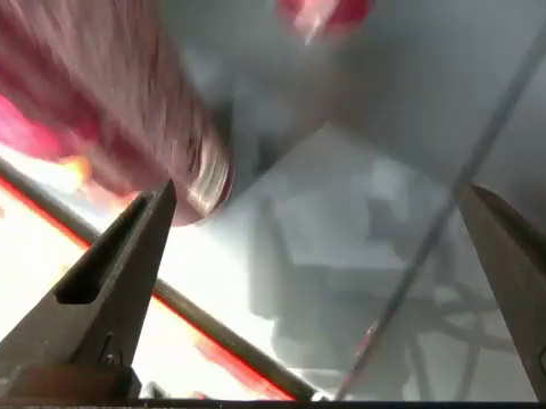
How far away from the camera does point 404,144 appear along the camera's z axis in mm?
203

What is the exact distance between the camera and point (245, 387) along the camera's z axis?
19.2cm

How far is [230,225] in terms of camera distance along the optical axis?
8.06 inches

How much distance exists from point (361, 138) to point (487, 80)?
0.08 m

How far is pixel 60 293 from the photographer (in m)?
0.08

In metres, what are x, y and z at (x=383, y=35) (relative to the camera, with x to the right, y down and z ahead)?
(0.068, -0.103, 0.225)

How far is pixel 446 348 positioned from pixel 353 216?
76 millimetres

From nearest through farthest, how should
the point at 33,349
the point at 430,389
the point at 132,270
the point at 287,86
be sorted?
the point at 33,349, the point at 132,270, the point at 430,389, the point at 287,86

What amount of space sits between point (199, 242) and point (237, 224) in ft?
0.08

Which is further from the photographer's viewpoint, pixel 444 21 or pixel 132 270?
pixel 444 21

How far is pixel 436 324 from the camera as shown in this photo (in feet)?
0.57

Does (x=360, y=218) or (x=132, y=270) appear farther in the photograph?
(x=360, y=218)

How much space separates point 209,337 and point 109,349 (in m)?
0.13

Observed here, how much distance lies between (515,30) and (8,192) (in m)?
0.32

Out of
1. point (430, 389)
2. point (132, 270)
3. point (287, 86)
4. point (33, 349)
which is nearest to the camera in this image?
point (33, 349)

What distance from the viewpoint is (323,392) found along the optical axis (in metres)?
0.18

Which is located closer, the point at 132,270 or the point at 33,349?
the point at 33,349

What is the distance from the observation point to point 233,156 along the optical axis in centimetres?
21.9

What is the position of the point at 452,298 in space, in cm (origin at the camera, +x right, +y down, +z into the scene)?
(8.7, 4.5, 17.6)

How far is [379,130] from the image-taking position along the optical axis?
0.682 feet

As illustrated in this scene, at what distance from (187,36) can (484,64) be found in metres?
0.18

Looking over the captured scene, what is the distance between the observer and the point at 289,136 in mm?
215

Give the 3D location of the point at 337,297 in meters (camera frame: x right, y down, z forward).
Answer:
(0.032, 0.046, 0.186)
